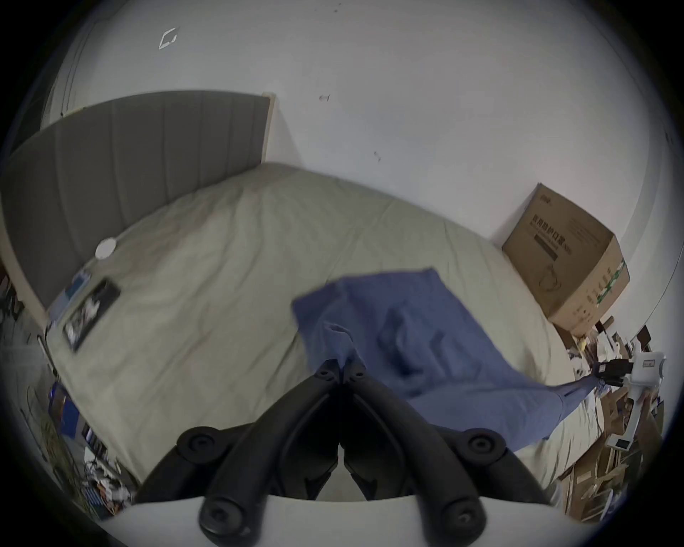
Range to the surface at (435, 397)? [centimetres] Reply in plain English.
Seen from the camera, the surface at (435, 397) lies at a depth of 23.8 cm.
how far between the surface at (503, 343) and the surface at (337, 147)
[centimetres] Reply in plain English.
Going straight from the surface at (503, 343) to the surface at (337, 147) covers 104.4 cm.
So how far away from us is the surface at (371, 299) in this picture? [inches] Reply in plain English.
The distance between the lens and the surface at (371, 299) is 13.9 in.
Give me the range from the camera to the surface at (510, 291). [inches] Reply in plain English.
The distance from the camera to the surface at (510, 291) is 23.5 in.
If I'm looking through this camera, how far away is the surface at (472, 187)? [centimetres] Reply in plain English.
The surface at (472, 187) appears at a camera distance of 86.1 cm.
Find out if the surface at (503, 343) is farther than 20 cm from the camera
Yes
